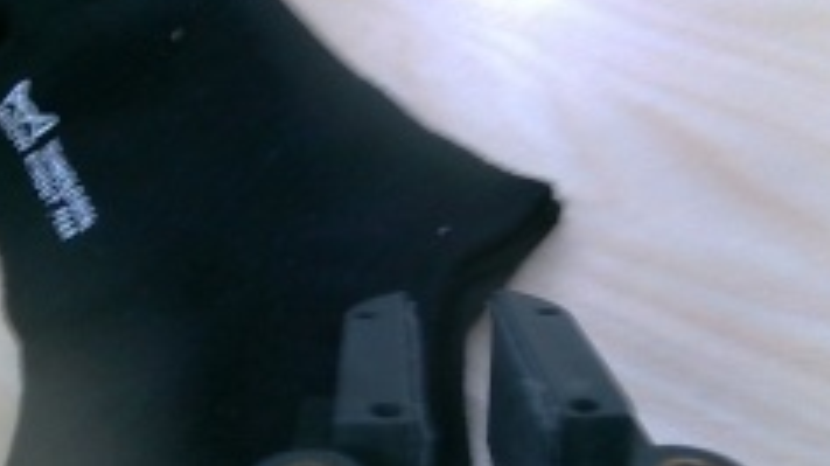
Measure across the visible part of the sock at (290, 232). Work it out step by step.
True span: about 11.0 cm
Endpoints: (0, 262), (554, 205)
Span in pixels = sqrt((554 - 0)^2 + (262 - 205)^2) = 557 px
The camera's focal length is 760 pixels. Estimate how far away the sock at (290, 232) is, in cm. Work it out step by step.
Depth = focal length * true span / span in pixels = 760 * 11.0 / 557 = 15.0 cm
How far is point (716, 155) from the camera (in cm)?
14.3
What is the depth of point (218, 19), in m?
0.178
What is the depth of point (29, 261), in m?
0.151
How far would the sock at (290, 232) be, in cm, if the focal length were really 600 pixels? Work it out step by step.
Depth = focal length * true span / span in pixels = 600 * 11.0 / 557 = 11.8 cm
